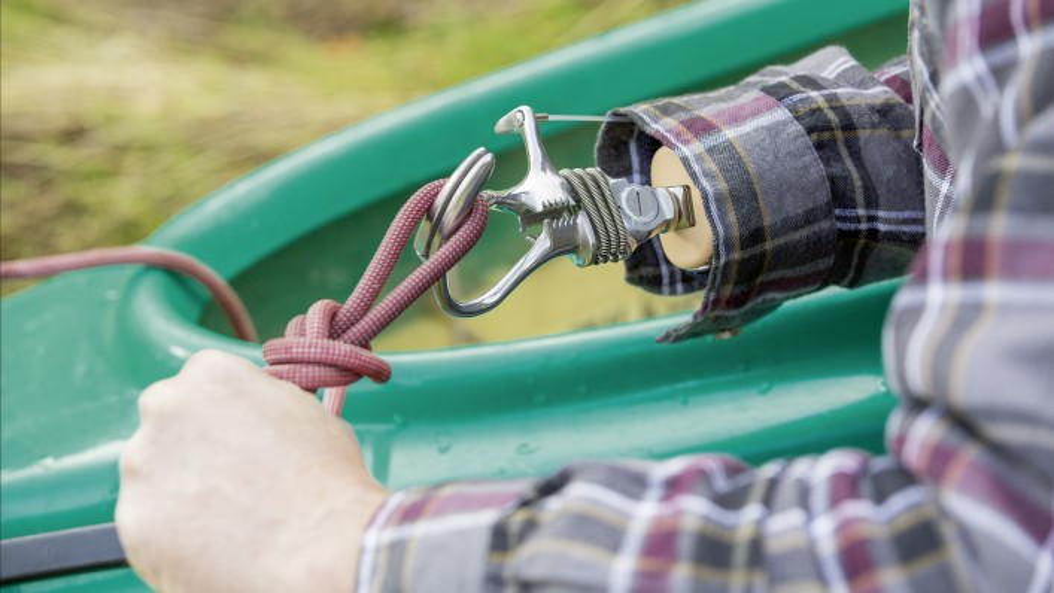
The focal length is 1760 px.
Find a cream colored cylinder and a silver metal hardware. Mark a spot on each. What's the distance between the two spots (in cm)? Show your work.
Cream colored cylinder: at (690, 237), depth ~ 77.6 cm
Silver metal hardware: at (549, 210), depth ~ 70.8 cm
Gap across the image ~ 6.4 cm
Depth gap = 77.6 - 70.8 = 6.8 cm
Total distance = sqrt(gap across the image**2 + depth gap**2) = sqrt(6.4**2 + 6.8**2) = 9.3 cm
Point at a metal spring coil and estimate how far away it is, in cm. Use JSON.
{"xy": [600, 213], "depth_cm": 72.0}
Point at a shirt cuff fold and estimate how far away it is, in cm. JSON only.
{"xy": [734, 198], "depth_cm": 74.8}
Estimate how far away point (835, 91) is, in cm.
78.2
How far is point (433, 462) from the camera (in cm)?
79.3
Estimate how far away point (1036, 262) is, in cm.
52.2
